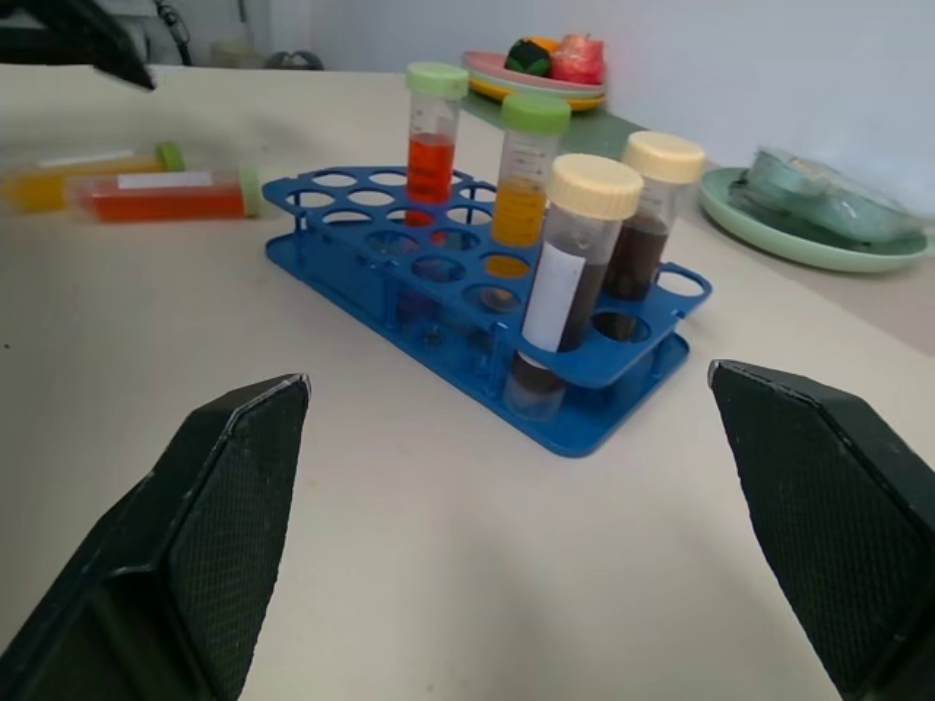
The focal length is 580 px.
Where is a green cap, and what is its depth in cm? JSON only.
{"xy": [427, 79], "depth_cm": 30.9}
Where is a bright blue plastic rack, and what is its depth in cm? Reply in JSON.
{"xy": [417, 284], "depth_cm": 27.1}
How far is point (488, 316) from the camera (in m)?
0.255
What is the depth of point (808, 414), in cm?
7.4
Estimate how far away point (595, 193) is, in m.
0.195
